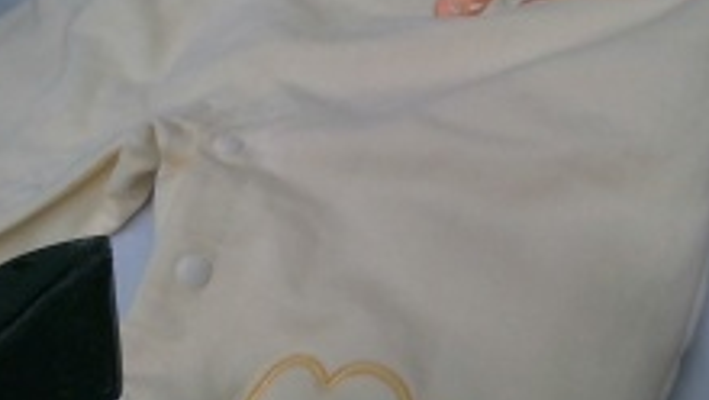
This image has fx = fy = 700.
Please report the distance between the lens and pixel <211, 43>. Answer in a sentence. Answer: I'd estimate 274 mm.
Could you estimate how far pixel <675, 159> is from the camera? Answer in a sentence. Answer: I'd say 188 mm.
Can you tell how far pixel <339, 191> is from the camera? Answer in a sentence. Answer: I'd estimate 211 mm.
What distance is pixel <272, 208> from the camera at? Tell me briefly. Answer: Close to 209 mm.
